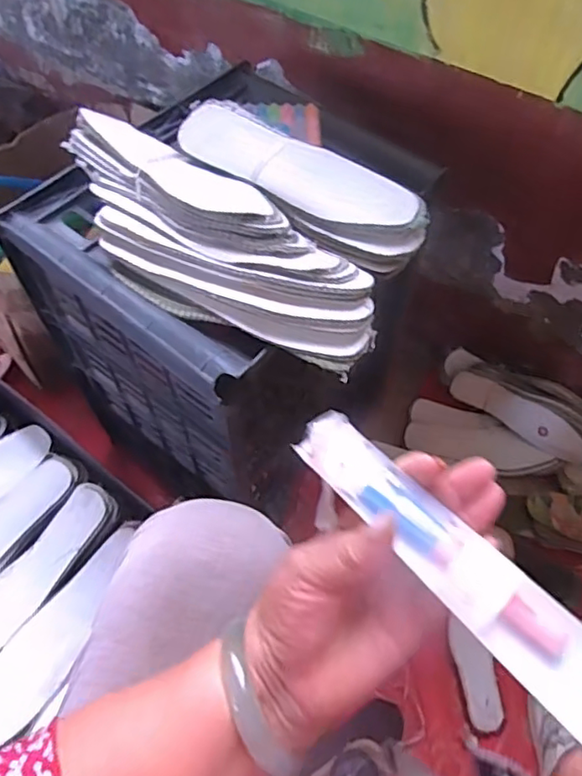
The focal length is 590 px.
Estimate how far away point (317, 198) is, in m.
0.494
